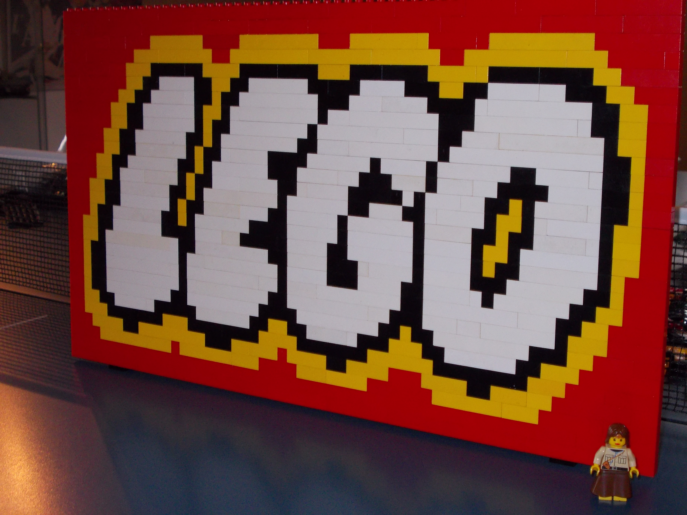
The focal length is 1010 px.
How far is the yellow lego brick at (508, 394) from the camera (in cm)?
61.7
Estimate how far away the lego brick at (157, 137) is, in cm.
73.6
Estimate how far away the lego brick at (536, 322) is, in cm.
60.1
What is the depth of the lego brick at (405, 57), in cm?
62.1
